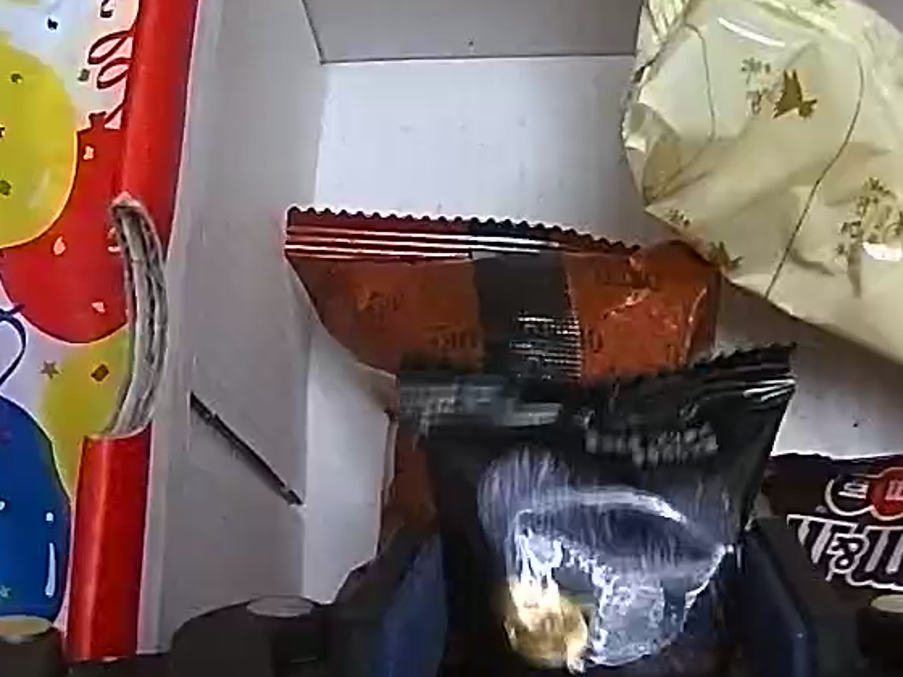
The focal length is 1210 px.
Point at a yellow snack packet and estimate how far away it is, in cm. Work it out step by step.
Position in the image: (781, 115)
Opposite edges: (707, 257), (883, 19)
Size in pixels = √((883 − 707)² + (257 − 19)²) = 296 px
True size ≈ 5.1 cm
Distance from the camera = focal length × true size ÷ size in pixels = 1210 × 5.1 ÷ 296 = 20.8 cm
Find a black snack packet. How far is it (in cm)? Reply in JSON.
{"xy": [592, 508], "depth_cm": 14.4}
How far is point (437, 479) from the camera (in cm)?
14.7
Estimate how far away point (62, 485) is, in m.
0.226
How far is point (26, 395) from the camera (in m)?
0.232
